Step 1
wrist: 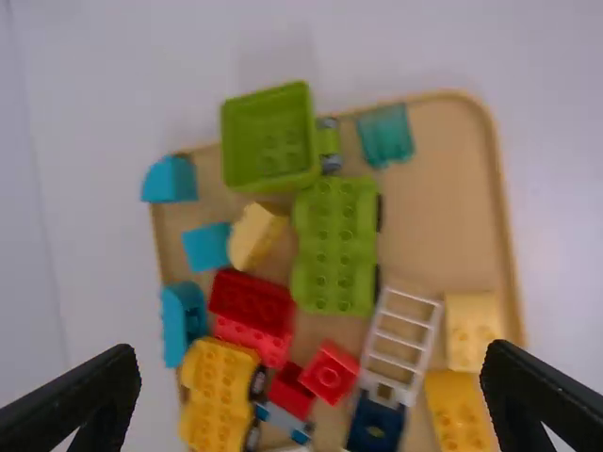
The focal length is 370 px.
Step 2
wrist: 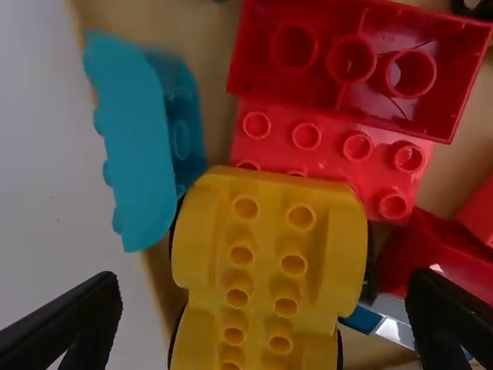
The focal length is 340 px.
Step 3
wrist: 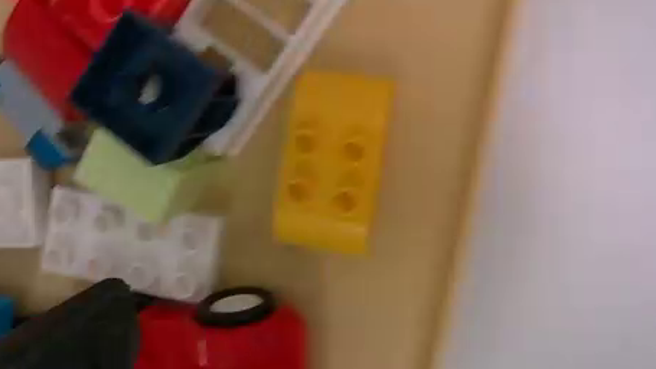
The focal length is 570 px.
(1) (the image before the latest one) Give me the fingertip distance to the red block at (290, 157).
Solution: 0.040 m
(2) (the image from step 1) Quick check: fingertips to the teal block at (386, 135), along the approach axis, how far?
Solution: 0.179 m
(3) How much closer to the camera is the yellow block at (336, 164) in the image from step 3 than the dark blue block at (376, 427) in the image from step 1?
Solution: 0.041 m
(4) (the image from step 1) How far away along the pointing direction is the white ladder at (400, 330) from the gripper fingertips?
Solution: 0.131 m
